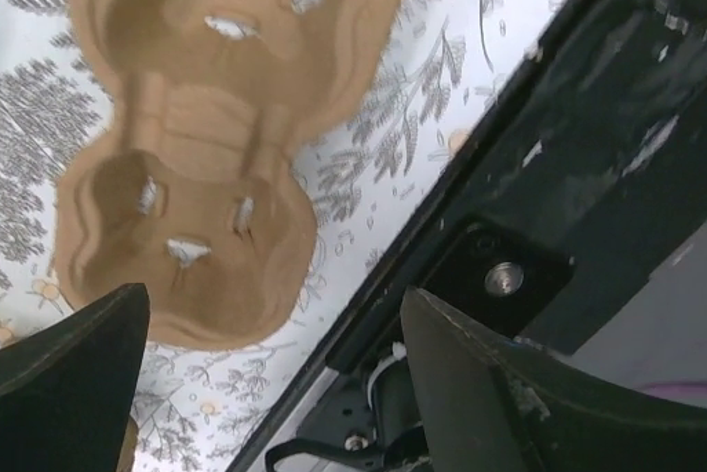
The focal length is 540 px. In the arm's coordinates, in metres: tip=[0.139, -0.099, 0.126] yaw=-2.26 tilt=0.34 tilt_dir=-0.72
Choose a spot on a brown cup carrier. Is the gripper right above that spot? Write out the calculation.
Brown cup carrier: at (233, 20)
Where the gripper would land: (275, 184)
Offset right in the picture ≈ -0.017 m
Offset up in the picture ≈ 0.054 m
Picture right, in the arm's axes = (cos(yaw), sin(yaw)) = (cos(-2.26), sin(-2.26)) = (-0.636, -0.772)
Picture up, in the arm's axes = (-sin(yaw), cos(yaw)) = (0.772, -0.636)
Move = offset right * picture right + offset up * picture up = -0.017 * (-0.636, -0.772) + 0.054 * (0.772, -0.636) = (0.053, -0.021) m
Target = tip + move = (0.139, -0.099) + (0.053, -0.021) = (0.192, -0.120) m
Length of the move = sqrt(0.053^2 + (-0.021)^2) = 0.057 m
Lined up (within 0.02 m)? 0.057 >= 0.02, so no
